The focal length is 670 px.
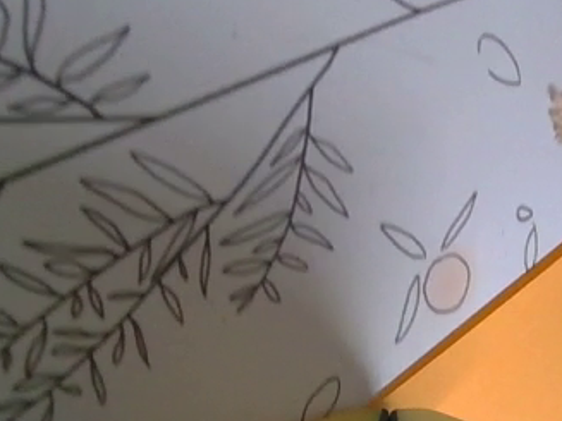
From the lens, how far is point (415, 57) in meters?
0.09

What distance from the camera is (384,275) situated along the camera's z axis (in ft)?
0.30

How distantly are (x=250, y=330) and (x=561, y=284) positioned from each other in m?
0.06

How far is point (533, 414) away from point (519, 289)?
0.93 inches

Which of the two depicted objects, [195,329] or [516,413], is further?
[516,413]

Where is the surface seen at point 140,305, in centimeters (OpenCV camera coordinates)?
(-1.5, 1.0, 7.5)

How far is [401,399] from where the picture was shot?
9.6 cm

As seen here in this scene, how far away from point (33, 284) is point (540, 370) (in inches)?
3.25

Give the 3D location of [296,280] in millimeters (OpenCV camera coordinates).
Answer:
(2, 9, 84)

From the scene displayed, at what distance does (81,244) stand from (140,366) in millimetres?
15

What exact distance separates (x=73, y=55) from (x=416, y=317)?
0.06 metres

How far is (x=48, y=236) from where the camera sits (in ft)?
0.23

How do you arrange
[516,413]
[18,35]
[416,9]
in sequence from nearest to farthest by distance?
[18,35]
[416,9]
[516,413]

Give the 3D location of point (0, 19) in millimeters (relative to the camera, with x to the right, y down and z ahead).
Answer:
(-25, -17, 64)

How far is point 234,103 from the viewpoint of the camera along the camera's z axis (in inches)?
3.00

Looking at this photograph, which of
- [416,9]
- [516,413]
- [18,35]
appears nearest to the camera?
[18,35]

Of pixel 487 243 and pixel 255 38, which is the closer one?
pixel 255 38

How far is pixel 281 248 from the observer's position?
0.270ft

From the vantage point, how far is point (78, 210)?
2.76 inches

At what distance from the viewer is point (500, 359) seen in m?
0.10

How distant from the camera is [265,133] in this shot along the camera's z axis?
0.259 feet
